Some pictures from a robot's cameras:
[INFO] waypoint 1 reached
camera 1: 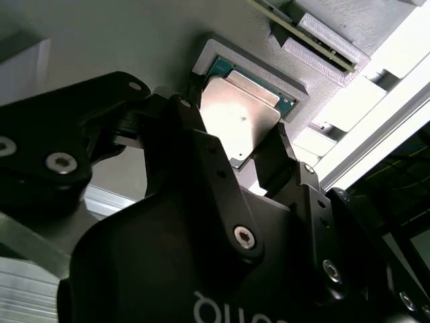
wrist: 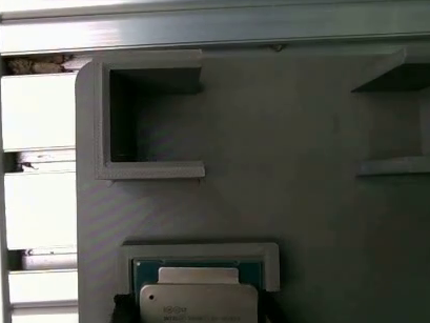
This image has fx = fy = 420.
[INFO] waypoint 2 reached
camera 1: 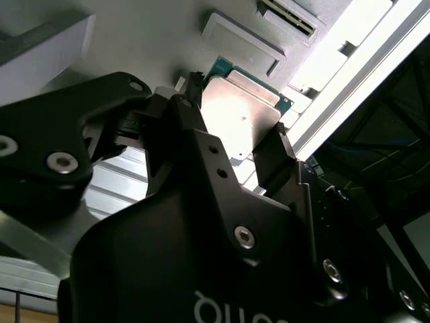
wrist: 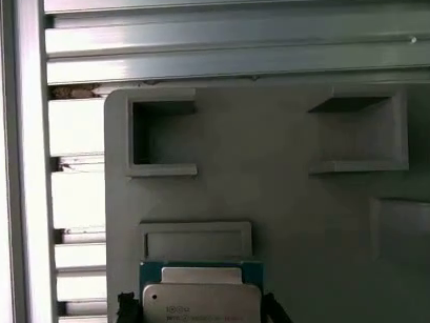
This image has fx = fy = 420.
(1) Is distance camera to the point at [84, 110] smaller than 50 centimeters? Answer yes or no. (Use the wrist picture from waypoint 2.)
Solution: Yes.
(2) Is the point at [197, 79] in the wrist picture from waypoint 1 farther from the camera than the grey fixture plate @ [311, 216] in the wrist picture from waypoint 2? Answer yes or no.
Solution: No.
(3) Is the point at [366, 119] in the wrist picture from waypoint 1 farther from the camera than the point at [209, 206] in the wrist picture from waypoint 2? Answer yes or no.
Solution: No.
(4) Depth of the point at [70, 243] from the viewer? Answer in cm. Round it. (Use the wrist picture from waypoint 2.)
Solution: 22 centimeters.
